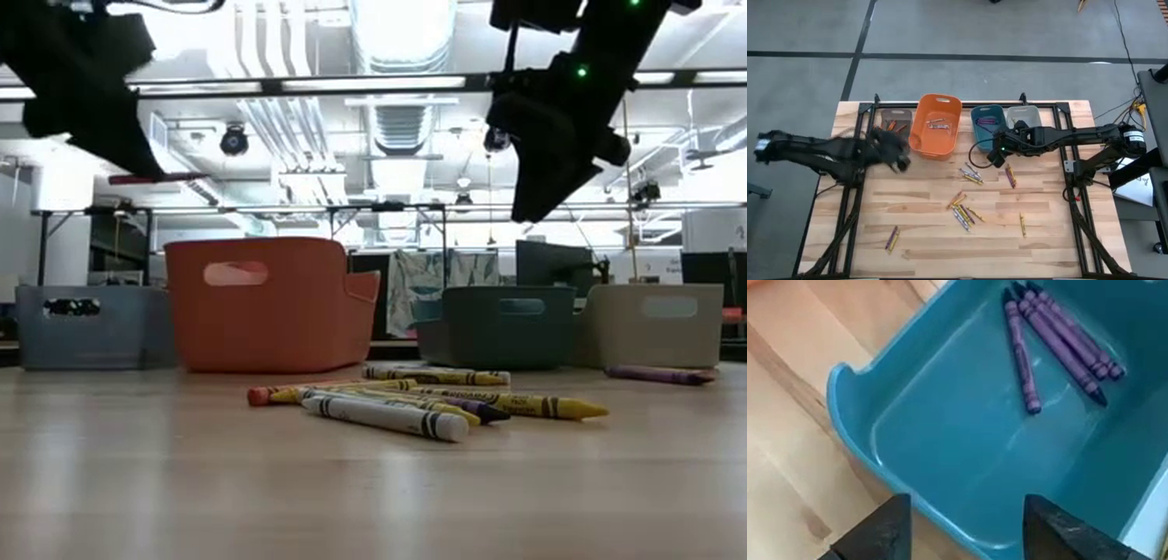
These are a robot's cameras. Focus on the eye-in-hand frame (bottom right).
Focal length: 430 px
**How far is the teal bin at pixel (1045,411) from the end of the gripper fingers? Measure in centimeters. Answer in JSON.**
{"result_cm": 18.1}

